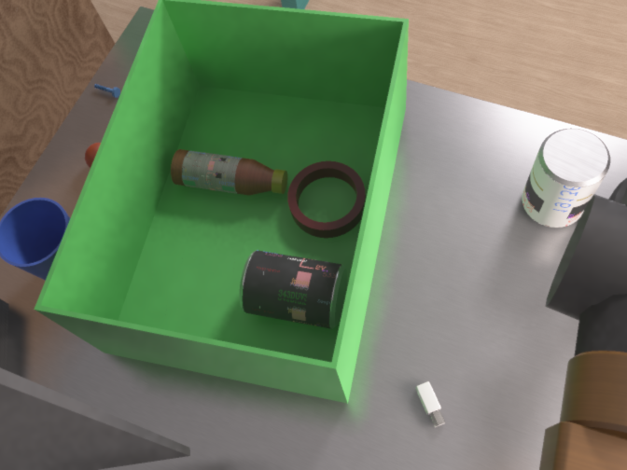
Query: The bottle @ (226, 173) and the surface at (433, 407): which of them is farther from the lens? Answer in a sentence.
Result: The farther one is the bottle @ (226, 173).
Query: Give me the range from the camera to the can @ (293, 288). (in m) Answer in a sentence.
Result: That's 0.71m.
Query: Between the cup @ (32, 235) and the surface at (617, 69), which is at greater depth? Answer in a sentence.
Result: It's the surface at (617, 69).
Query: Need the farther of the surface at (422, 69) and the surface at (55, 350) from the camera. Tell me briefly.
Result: The surface at (422, 69), by depth.
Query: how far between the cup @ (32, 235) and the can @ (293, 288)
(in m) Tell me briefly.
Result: Straight line: 0.33m.
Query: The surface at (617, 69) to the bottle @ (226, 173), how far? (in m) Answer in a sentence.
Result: My estimate is 1.55m.
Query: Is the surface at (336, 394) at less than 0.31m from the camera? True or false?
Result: False
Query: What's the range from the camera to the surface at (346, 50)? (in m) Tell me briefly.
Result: 0.79m, roughly.
